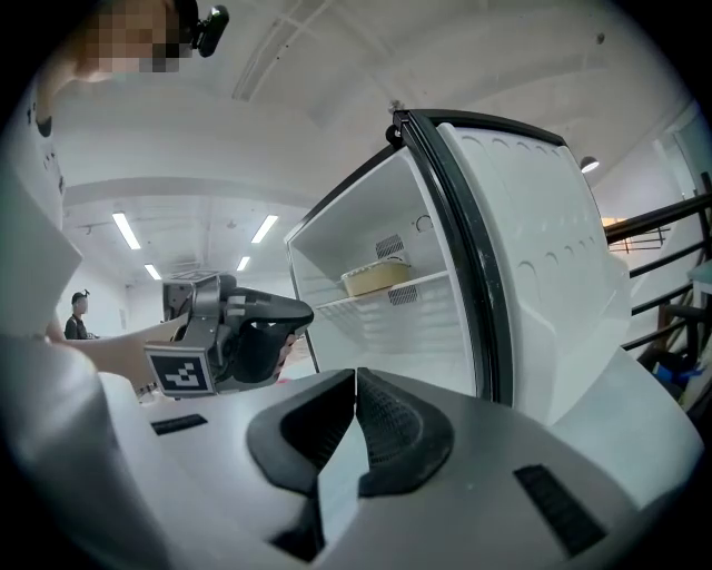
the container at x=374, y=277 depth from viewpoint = 294 mm
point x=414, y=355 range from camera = 452 mm
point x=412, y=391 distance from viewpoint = 71 mm
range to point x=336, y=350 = 472 mm
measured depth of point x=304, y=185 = 1567 mm
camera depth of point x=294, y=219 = 3193 mm
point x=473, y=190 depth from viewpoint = 142 mm
